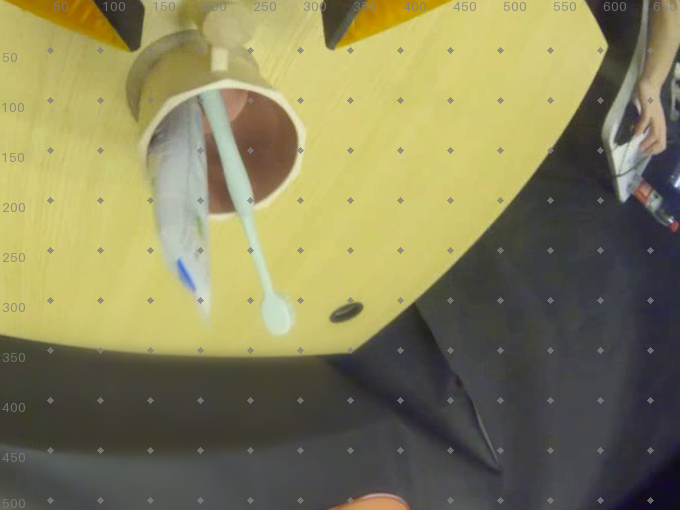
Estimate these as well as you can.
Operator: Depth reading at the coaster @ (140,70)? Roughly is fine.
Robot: About 16 cm.
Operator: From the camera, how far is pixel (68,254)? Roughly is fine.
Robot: Looks like 24 cm.
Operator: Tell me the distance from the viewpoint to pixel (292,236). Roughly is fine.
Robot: Its depth is about 32 cm.
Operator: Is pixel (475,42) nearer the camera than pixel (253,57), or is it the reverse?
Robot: Pixel (253,57) is closer to the camera.
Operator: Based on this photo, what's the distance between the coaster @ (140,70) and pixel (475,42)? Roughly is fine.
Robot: Around 27 cm.
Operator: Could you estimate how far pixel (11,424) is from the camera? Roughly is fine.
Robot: About 20 cm.
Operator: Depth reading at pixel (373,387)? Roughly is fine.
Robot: 56 cm from the camera.
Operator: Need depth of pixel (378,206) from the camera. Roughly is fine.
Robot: Maybe 34 cm.
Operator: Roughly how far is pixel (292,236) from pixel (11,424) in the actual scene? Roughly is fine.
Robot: 35 cm
